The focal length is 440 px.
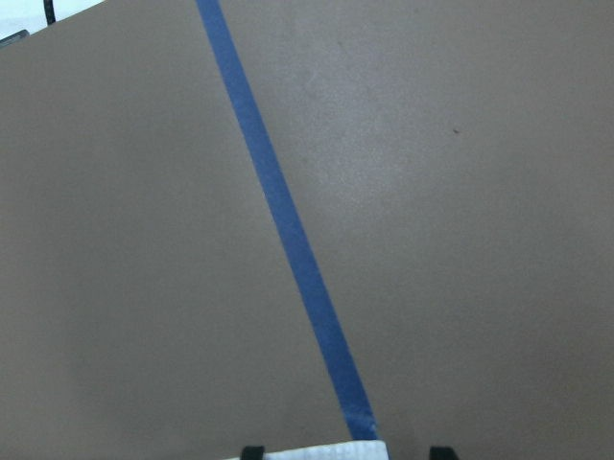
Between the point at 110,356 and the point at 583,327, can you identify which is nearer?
the point at 583,327

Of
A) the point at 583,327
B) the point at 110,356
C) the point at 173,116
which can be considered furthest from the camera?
the point at 173,116

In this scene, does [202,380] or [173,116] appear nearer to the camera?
[202,380]

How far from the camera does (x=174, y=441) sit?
167 mm

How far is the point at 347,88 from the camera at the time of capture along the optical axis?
192mm

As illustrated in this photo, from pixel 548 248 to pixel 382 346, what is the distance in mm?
71

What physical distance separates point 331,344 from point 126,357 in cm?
8.3

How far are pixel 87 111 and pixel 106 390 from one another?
12.7 cm

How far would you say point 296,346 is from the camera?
168 millimetres

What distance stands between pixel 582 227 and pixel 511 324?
0.045 metres

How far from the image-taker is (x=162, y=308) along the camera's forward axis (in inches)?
7.11

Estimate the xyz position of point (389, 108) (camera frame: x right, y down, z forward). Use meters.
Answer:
(0.034, -0.051, 0.187)

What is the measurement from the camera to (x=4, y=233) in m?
0.201

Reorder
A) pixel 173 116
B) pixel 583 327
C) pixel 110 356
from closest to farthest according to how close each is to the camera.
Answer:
1. pixel 583 327
2. pixel 110 356
3. pixel 173 116

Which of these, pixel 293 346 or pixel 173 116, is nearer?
pixel 293 346

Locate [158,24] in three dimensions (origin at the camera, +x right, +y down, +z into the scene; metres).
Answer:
(-0.073, -0.100, 0.217)

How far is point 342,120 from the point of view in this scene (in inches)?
7.43

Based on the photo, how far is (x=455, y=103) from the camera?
18.3cm

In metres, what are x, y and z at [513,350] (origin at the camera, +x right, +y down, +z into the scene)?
(0.072, 0.043, 0.156)

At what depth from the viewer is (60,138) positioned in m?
0.209

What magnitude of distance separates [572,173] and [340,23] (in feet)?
0.384

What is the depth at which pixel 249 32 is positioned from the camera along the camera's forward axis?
0.680 ft

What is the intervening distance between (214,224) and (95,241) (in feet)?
0.177
